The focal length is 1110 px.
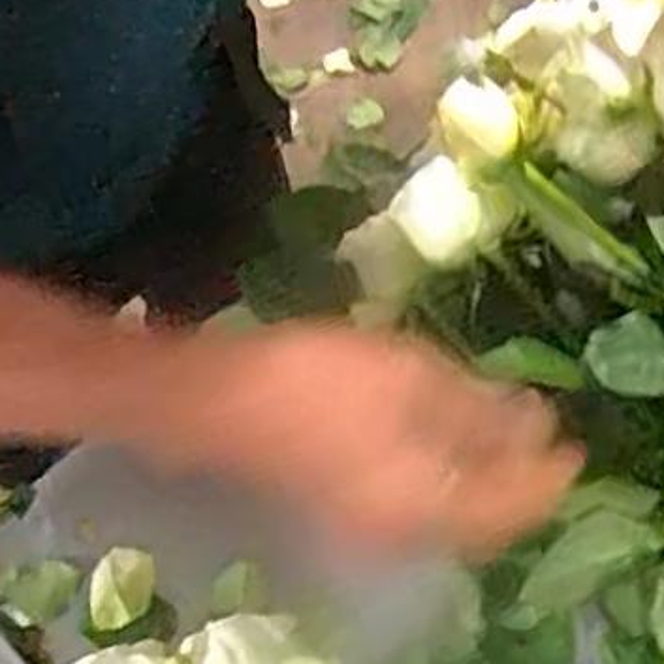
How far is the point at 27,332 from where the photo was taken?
421mm

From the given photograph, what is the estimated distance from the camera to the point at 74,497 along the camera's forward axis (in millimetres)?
547

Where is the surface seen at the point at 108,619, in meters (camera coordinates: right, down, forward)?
(-0.104, 0.134, 0.525)

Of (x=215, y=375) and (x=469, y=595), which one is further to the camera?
(x=469, y=595)

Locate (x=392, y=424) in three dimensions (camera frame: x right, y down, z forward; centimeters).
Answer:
(2.2, 3.3, 39.9)

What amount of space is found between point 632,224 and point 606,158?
3.4 centimetres

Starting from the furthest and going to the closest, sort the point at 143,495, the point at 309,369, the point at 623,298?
the point at 143,495, the point at 623,298, the point at 309,369

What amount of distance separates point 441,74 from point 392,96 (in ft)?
0.227

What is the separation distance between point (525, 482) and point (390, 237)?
176 millimetres

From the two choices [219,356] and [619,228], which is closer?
[219,356]

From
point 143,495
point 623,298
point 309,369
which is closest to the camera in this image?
point 309,369

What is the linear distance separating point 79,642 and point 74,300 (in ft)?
0.603

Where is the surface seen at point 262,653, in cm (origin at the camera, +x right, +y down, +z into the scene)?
(-3.0, 14.0, 48.9)

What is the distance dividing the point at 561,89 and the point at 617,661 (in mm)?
268

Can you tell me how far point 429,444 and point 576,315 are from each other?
0.467 feet

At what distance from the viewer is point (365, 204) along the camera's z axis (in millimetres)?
575

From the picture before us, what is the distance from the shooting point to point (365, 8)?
1426mm

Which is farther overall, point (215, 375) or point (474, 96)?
point (474, 96)

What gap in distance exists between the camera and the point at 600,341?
1.564 feet

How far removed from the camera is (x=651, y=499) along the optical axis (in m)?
0.482

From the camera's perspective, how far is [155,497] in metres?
0.544

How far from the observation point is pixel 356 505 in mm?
395

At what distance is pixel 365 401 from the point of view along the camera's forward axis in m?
0.401
